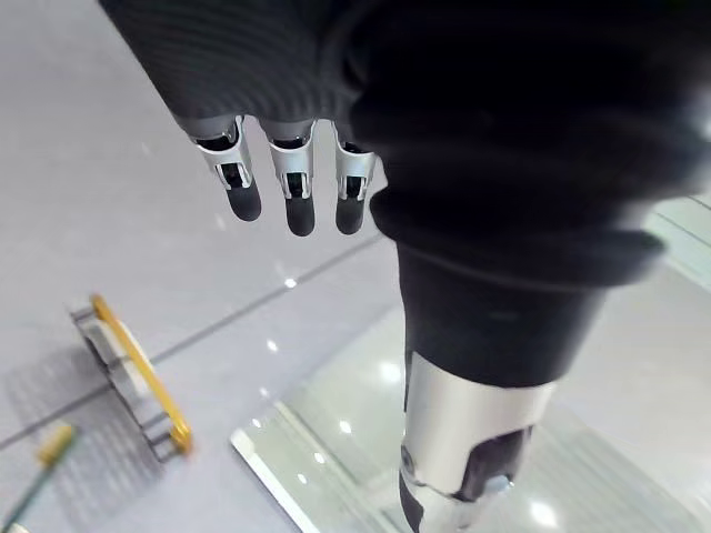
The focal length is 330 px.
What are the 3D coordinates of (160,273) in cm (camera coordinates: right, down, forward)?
(-46.5, -0.7, 76.3)

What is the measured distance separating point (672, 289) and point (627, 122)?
1.306m

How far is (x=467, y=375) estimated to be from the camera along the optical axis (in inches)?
3.16

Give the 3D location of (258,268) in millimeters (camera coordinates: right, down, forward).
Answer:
(-268, -22, 840)

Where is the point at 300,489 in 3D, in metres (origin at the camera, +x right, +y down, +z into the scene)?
(-0.104, 0.340, 0.538)

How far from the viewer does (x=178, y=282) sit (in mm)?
757

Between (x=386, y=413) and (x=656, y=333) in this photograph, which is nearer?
(x=386, y=413)

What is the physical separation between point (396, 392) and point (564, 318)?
0.671 meters

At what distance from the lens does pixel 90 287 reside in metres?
0.699

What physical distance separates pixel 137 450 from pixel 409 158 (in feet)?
2.127

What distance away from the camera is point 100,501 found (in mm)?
465

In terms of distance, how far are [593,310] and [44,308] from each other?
881 millimetres

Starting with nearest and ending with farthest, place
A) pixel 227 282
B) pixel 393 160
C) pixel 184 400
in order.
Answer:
1. pixel 393 160
2. pixel 184 400
3. pixel 227 282

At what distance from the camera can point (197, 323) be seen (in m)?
0.699

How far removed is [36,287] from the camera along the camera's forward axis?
26.31 inches

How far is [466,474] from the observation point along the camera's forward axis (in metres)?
0.118

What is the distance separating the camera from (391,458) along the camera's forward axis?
0.606 metres

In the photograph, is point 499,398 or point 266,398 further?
point 266,398

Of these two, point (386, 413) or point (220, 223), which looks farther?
point (220, 223)

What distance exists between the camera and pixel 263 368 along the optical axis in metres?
0.668

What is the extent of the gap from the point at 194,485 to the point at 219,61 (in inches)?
24.06

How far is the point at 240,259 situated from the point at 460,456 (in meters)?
0.817

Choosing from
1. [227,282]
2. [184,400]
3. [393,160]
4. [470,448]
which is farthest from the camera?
[227,282]
